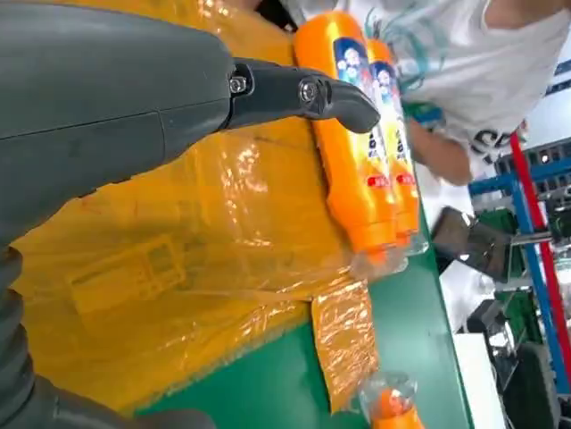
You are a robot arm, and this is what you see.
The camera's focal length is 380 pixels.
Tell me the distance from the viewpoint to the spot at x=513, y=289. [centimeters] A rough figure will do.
201 cm
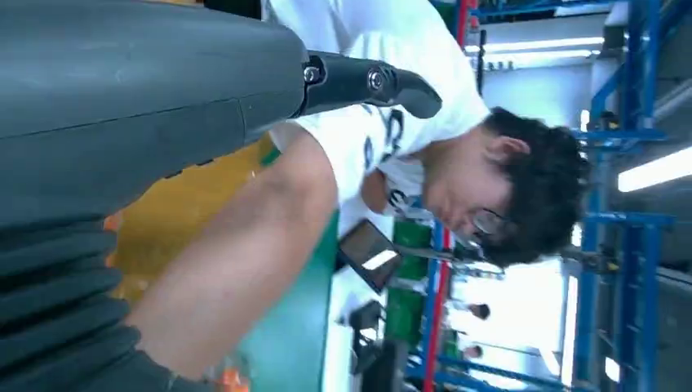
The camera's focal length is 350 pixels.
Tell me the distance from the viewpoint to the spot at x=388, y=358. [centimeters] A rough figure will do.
104 cm
